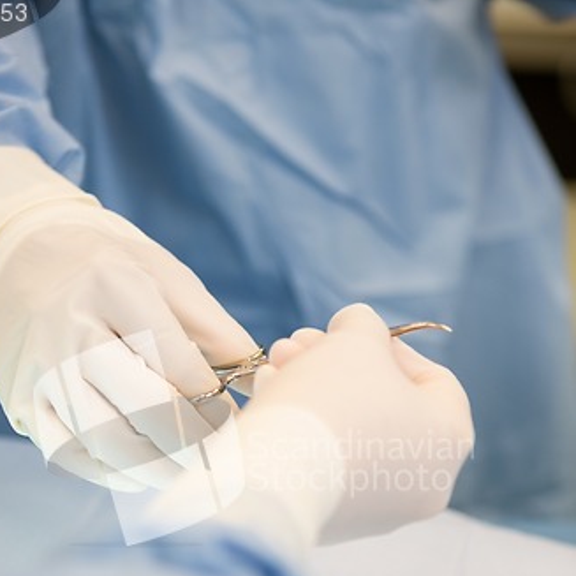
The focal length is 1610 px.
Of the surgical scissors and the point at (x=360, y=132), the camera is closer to the surgical scissors.
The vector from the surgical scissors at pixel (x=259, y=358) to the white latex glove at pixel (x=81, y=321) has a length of 9.9cm.
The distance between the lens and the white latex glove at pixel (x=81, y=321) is 85.7cm.
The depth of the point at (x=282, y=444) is 74.0cm.
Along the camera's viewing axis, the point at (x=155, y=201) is 114.3cm out.
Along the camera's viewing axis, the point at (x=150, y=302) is 86.4cm out.
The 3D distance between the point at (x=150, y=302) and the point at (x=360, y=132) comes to 34.6cm.
